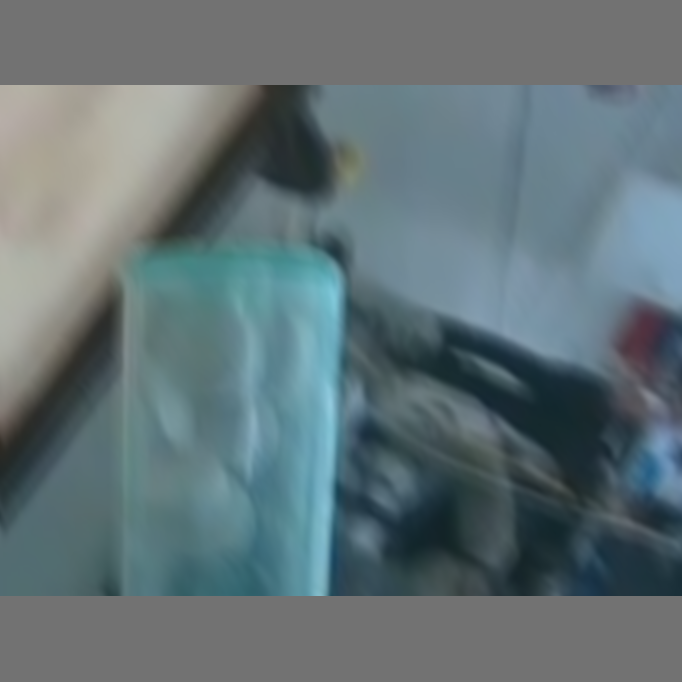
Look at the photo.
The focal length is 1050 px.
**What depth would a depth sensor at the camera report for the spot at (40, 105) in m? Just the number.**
0.41

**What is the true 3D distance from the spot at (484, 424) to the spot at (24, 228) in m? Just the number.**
3.13

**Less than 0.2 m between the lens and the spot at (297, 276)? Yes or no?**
yes

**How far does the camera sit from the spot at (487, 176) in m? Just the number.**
4.13

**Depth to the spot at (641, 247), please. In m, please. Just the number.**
4.28

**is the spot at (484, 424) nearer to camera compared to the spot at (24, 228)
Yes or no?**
no

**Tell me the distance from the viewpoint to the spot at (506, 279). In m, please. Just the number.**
3.96

